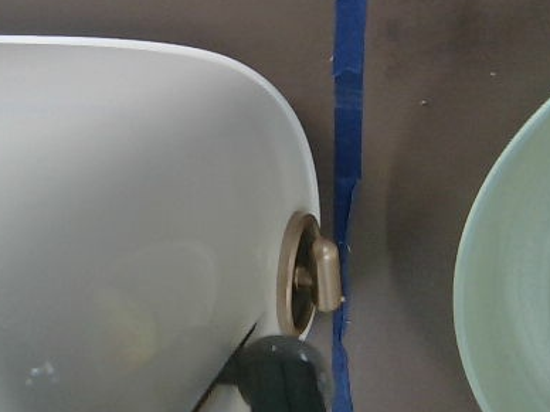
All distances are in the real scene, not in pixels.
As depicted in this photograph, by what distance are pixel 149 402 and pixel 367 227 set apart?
13.0cm

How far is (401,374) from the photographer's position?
0.878 feet

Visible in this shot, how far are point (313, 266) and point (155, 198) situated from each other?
2.73 inches

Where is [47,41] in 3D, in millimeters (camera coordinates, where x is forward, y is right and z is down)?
(243, -87, -63)

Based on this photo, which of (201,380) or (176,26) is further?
(176,26)

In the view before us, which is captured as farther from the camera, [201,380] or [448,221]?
[448,221]

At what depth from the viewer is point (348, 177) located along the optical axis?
241mm

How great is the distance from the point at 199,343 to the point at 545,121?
117 mm

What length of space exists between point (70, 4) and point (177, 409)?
0.17m

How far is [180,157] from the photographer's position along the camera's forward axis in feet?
0.53

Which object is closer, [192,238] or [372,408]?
[192,238]

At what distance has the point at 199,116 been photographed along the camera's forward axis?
6.96 inches

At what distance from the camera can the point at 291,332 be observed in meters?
0.20

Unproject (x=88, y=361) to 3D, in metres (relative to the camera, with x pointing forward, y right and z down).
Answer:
(0.122, -0.035, 0.029)

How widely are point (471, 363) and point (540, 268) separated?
0.04 m

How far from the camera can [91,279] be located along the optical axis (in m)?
0.13

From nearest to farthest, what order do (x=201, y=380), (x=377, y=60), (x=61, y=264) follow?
(x=61, y=264), (x=201, y=380), (x=377, y=60)

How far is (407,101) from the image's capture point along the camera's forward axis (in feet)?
0.73

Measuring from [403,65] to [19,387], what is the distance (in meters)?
0.16

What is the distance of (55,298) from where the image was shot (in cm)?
11.9

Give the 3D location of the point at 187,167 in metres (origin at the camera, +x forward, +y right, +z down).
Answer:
(0.162, -0.022, -0.010)

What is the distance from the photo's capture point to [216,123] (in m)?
0.18

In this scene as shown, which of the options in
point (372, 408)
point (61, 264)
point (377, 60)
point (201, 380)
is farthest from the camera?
point (372, 408)
